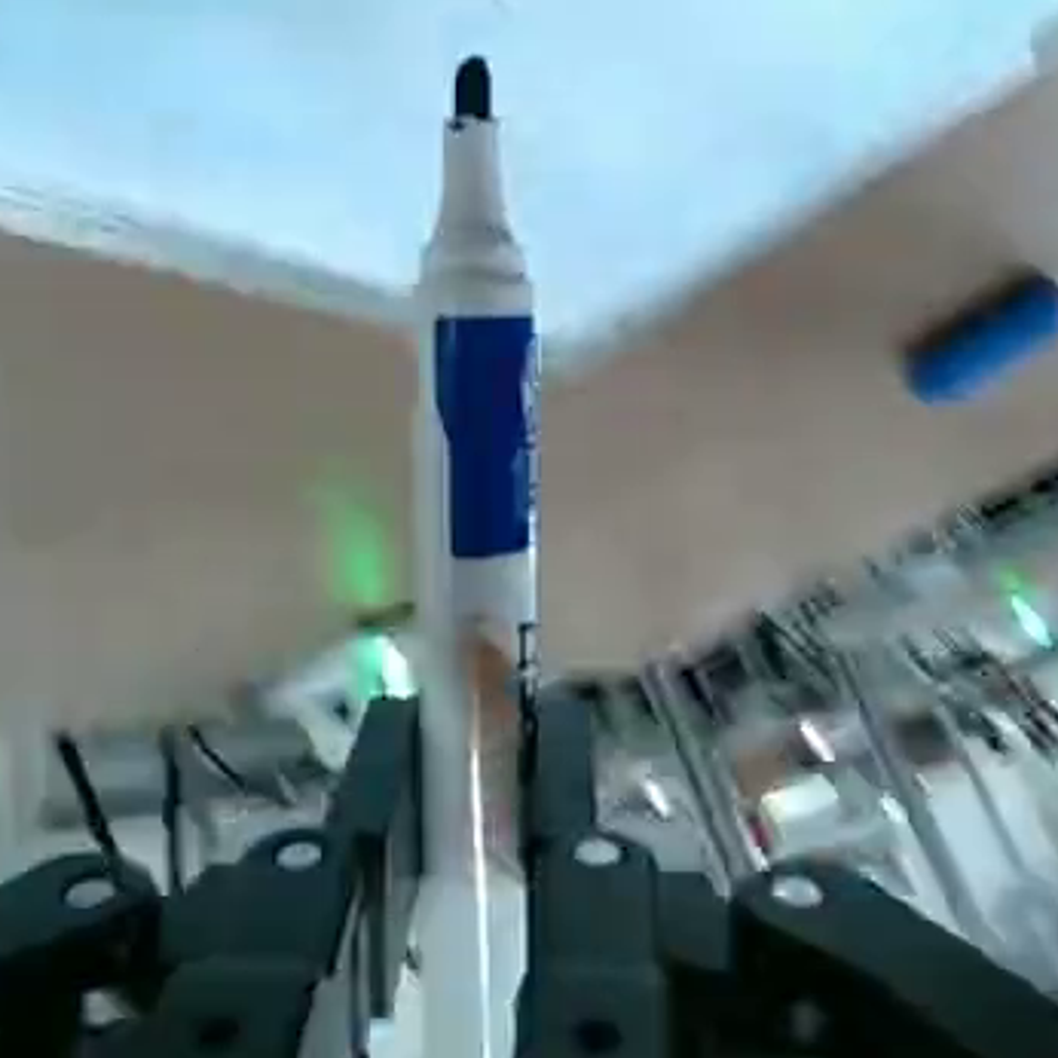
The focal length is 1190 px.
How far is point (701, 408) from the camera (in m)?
0.733
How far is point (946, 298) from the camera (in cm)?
71.9
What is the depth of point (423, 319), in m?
0.136
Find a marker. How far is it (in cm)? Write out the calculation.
Location: (475, 298)
Opposite edges: (420, 574), (533, 574)
Size in the image = 533 - 420 = 113 px
Real size ≈ 1.3 cm
Distance = focal length * real size / size in the image = 1190 * 1.3 / 113 = 13.7 cm
